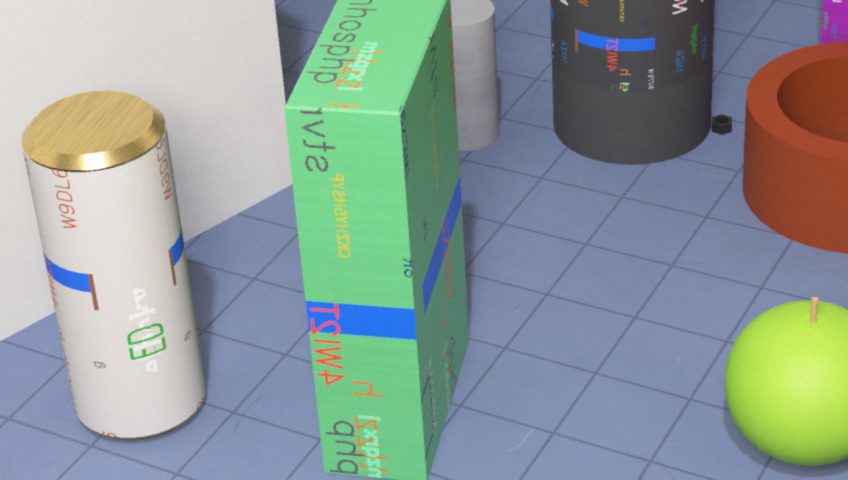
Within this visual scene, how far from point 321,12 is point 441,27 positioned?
358 millimetres

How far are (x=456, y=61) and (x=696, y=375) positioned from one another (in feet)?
0.677

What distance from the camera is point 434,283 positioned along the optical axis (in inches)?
29.52

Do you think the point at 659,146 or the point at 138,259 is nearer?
the point at 138,259

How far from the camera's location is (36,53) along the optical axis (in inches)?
31.74

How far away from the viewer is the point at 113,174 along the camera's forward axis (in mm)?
720

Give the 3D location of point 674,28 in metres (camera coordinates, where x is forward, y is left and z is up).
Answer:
(0.900, -0.113, 0.095)

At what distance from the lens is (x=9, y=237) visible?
0.834m

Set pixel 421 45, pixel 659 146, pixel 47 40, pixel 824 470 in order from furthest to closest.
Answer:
pixel 659 146 → pixel 47 40 → pixel 824 470 → pixel 421 45

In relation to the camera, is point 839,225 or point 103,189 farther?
point 839,225

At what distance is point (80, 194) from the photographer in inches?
28.44

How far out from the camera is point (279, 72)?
90.6cm

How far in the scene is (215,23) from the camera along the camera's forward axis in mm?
867

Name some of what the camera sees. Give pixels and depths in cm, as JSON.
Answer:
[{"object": "nut", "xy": [721, 124], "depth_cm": 95.3}]

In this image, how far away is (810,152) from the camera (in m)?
0.850

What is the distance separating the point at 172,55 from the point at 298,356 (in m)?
0.141

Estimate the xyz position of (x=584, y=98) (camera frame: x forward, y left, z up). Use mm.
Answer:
(928, -74, 66)

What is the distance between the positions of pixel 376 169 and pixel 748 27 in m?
0.409
